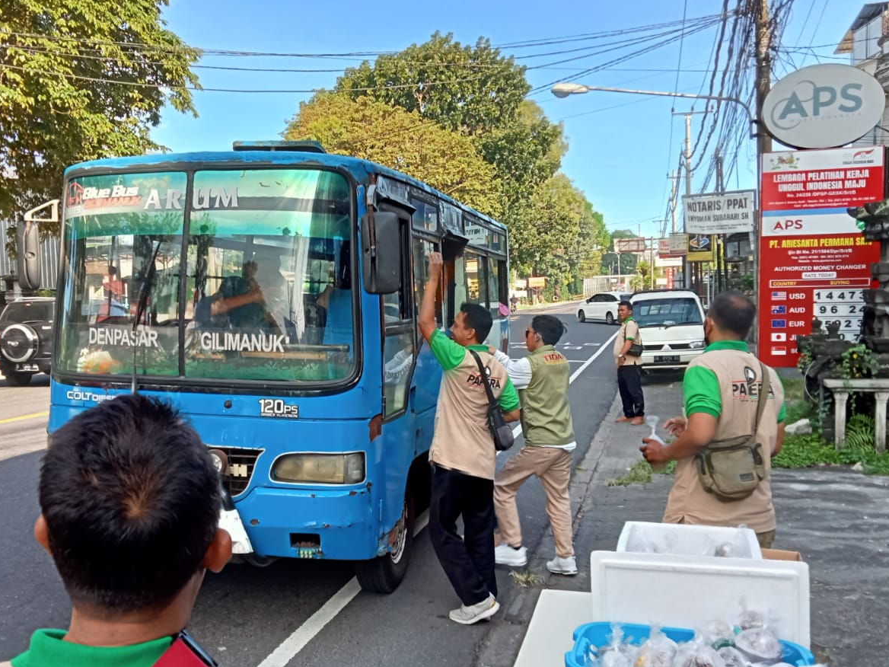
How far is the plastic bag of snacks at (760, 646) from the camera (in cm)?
227.3
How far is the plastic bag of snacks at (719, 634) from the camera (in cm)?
238.7
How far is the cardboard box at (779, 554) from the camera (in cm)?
330.7
